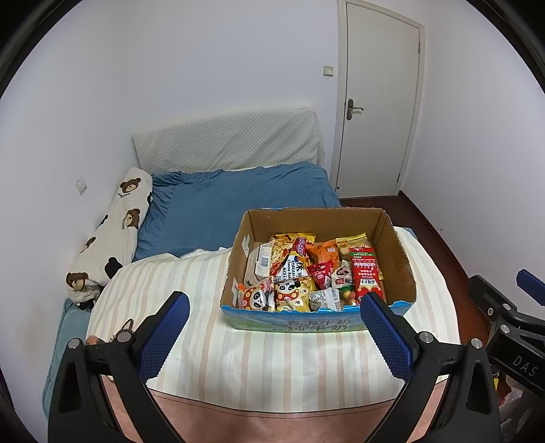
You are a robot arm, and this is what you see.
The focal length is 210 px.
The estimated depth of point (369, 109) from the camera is 1.46 m.
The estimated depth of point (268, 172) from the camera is 1.55 m.
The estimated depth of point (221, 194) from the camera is 1.37 m.
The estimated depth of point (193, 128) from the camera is 1.40 m.
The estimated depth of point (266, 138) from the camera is 1.53 m.
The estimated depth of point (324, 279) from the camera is 0.41 m.
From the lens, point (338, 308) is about 0.37 m away.
